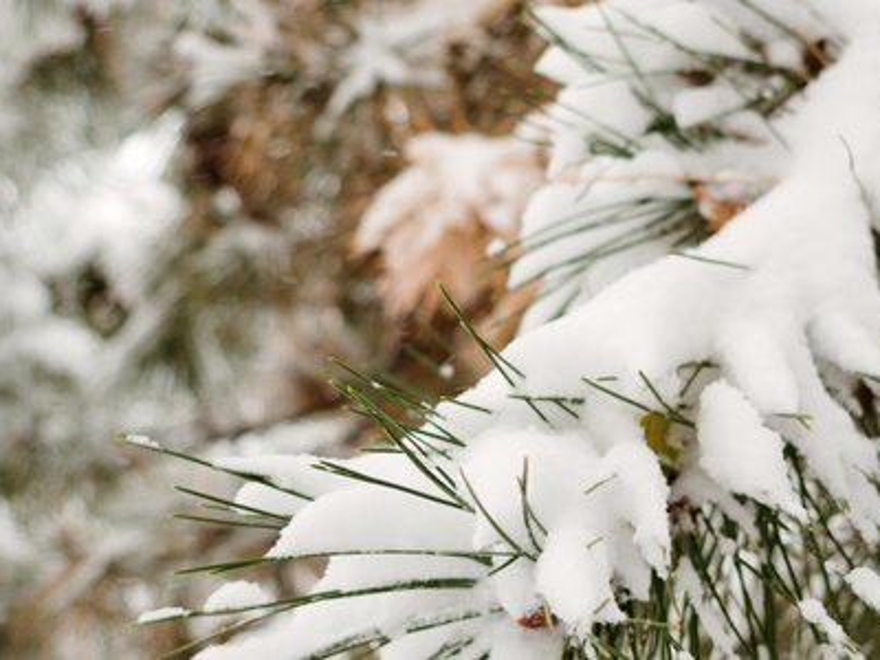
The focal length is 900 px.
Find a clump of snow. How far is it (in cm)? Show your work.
Pixel: (744, 449)
Opposite edges: (705, 390), (801, 522)
Size in pixels = √((801 - 705)² + (522 - 390)²) = 163 px
Physical size ≈ 6.0 cm
Depth = focal length · physical size / size in pixels = 900 · 6.0 / 163 = 33.1 cm
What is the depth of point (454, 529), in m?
0.328
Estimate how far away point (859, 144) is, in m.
0.434
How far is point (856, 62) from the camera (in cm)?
46.4
